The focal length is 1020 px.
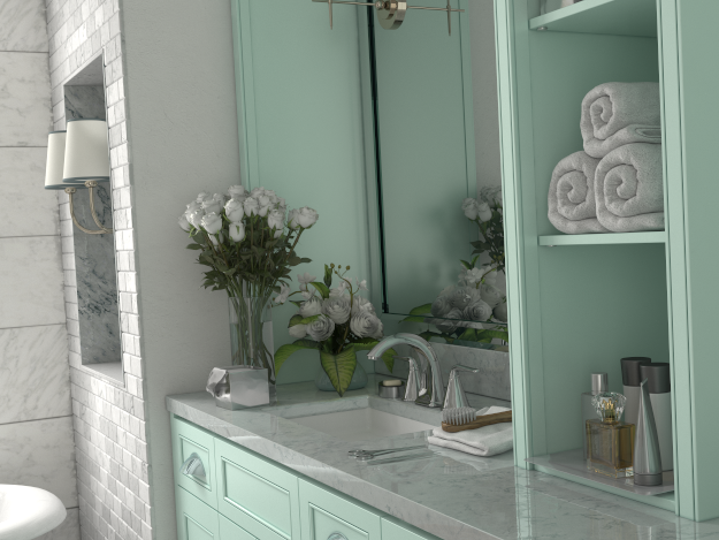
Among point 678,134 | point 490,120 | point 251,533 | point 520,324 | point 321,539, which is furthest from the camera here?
point 490,120

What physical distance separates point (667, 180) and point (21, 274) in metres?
3.21

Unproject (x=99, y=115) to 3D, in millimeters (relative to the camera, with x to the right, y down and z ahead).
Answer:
(-1020, -605, 4053)

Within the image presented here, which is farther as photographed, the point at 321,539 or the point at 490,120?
the point at 490,120

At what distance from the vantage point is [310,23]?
11.1 feet

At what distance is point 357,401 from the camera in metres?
3.02

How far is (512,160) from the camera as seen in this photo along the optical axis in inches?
76.9

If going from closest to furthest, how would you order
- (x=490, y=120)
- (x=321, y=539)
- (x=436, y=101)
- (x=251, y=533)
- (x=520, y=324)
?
(x=520, y=324) < (x=321, y=539) < (x=251, y=533) < (x=490, y=120) < (x=436, y=101)

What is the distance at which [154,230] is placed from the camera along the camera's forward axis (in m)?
3.21

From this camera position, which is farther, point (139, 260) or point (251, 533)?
point (139, 260)

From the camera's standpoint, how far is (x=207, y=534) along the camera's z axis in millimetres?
2955

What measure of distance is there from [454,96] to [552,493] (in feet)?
4.82

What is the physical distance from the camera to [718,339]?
1.58 m

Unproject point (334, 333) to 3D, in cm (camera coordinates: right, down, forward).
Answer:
(-8, 19, 313)

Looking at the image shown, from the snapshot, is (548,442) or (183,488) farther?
(183,488)

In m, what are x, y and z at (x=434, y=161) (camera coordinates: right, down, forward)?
(0.23, -0.33, 3.07)

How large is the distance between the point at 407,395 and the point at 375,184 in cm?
84

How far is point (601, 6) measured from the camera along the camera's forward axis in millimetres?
1775

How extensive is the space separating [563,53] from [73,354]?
281 cm

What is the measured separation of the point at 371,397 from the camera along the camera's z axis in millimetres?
3019

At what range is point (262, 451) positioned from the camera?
2460 millimetres

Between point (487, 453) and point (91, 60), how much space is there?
7.06 feet

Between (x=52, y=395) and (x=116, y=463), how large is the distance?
796 millimetres
